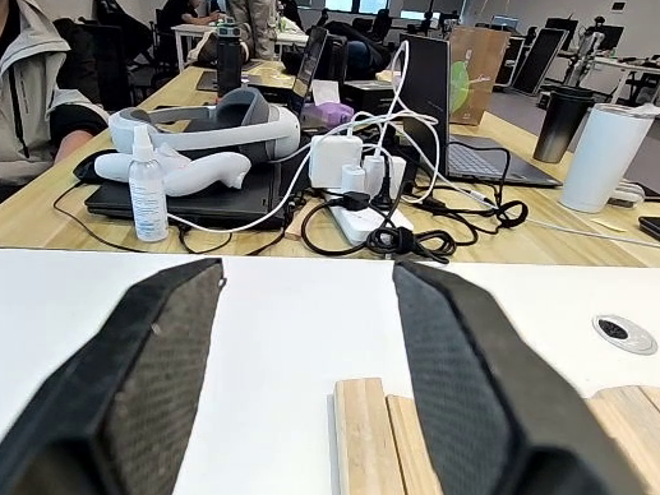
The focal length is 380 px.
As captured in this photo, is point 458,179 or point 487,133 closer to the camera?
point 458,179

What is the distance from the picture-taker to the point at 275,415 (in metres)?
0.276

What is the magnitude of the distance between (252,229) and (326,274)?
14.2 cm

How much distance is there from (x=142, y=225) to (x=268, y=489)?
329mm

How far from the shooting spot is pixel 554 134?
3.103ft

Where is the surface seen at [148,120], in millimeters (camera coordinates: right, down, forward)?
(-285, -199, 601)

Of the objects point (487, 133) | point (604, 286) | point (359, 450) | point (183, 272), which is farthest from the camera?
point (487, 133)

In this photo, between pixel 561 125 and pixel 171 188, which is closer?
pixel 171 188

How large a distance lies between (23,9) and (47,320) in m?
0.817

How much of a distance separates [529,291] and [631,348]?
0.106 metres

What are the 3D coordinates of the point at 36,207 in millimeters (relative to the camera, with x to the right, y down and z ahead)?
(-389, -53, 496)

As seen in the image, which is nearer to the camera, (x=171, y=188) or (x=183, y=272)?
(x=183, y=272)

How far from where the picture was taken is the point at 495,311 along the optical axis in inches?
2.78

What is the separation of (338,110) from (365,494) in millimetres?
922

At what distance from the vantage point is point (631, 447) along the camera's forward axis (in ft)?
0.894

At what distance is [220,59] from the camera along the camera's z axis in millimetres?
1157

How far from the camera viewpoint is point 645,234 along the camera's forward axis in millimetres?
662

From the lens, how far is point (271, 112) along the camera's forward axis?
2.073 feet

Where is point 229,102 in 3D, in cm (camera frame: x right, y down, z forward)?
(-17.8, -25.5, 68.2)

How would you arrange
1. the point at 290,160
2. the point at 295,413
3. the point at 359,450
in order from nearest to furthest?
the point at 359,450
the point at 295,413
the point at 290,160

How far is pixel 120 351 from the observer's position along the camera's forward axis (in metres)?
0.059

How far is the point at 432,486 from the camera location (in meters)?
0.224

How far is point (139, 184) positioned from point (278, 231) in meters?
0.180
